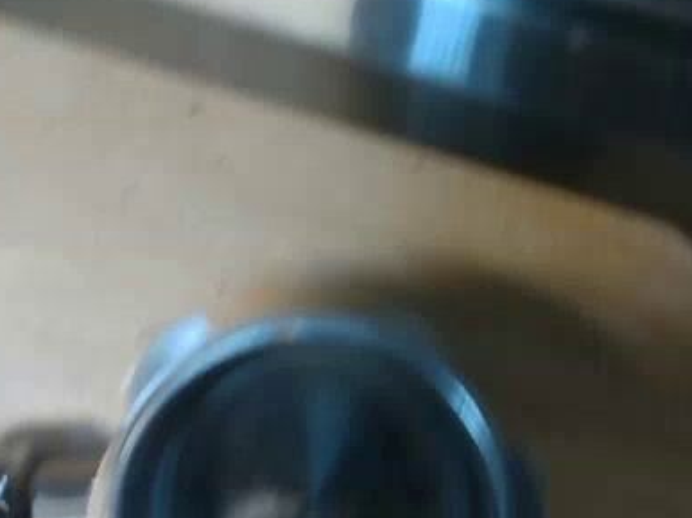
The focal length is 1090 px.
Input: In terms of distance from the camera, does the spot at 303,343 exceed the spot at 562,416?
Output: Nope.
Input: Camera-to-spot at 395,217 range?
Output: From the lens, the spot at 395,217 is about 18.9 cm away.
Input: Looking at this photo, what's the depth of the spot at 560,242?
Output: The scene depth at the spot at 560,242 is 18.6 cm.
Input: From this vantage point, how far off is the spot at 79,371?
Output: By my estimate, the spot at 79,371 is 19.5 cm from the camera.
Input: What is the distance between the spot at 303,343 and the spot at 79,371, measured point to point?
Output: The distance separating the spot at 303,343 and the spot at 79,371 is roughly 5.6 cm.
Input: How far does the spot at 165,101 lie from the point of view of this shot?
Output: The camera is separated from the spot at 165,101 by 19.4 cm.
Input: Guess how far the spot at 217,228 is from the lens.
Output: The distance from the camera to the spot at 217,228 is 19.2 cm.
